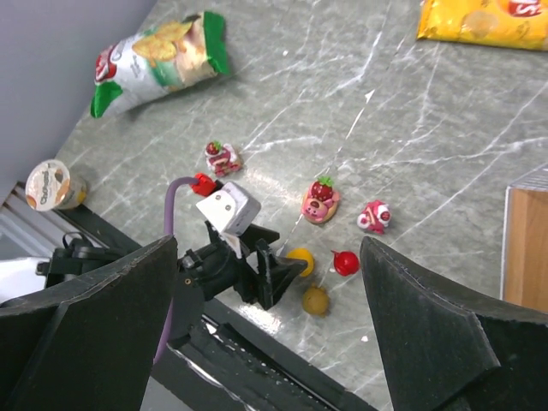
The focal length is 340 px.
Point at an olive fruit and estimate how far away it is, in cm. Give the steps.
Position in the image: (316, 300)
Endpoints: (303, 295), (329, 306)
Size in pixels = sqrt((329 - 303)^2 + (306 - 295)^2) = 28 px
True size: about 4.1 cm
Depth = focal length * true size / size in pixels = 340 * 4.1 / 28 = 49.8 cm
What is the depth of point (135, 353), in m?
0.108
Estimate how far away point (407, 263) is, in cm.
10.9
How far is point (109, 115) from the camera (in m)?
0.606
